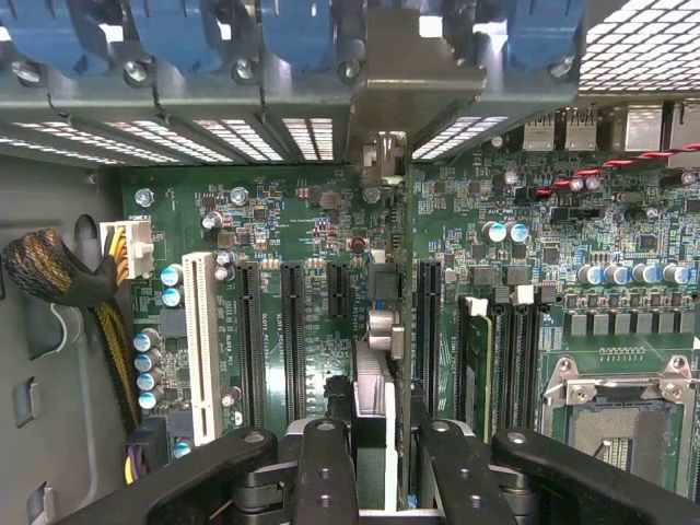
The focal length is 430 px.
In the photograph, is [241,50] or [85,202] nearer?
[241,50]

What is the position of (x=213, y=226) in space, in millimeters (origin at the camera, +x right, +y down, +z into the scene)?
(-59, -18, 189)

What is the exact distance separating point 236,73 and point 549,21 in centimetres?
5.5

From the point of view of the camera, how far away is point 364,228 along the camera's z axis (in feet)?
0.641

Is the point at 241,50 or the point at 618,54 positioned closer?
the point at 241,50

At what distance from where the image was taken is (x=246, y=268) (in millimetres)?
190

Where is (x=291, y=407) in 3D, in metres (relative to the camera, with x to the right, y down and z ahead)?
(-0.027, 0.066, 0.204)

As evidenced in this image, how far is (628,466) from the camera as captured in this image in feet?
0.697

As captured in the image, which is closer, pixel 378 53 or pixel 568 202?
pixel 378 53

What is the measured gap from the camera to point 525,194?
186mm

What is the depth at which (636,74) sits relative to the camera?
5.34 inches

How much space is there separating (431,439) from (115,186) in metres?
0.170

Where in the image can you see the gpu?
(381, 318)

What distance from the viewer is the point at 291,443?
0.114 metres

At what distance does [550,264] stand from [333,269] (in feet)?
0.333

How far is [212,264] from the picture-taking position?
0.632ft

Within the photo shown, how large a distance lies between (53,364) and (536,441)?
161 millimetres

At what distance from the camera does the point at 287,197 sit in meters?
0.193
